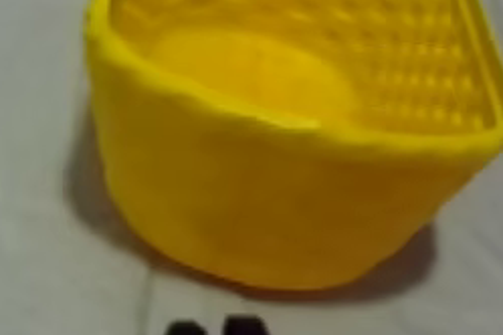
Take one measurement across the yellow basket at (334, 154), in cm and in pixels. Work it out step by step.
Actual size: about 16.2 cm
Edges: (87, 21), (494, 157)
Size in pixels = sqrt((494 - 87)^2 + (157 - 21)^2) = 429 px
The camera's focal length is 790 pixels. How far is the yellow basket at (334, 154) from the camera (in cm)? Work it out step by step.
Distance = focal length * actual size / size in pixels = 790 * 16.2 / 429 = 29.8 cm
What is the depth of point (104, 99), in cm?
29.3
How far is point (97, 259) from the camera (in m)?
0.339
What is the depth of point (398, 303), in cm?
36.4
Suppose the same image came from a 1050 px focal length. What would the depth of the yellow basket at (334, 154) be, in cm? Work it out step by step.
Distance = focal length * actual size / size in pixels = 1050 * 16.2 / 429 = 39.7 cm
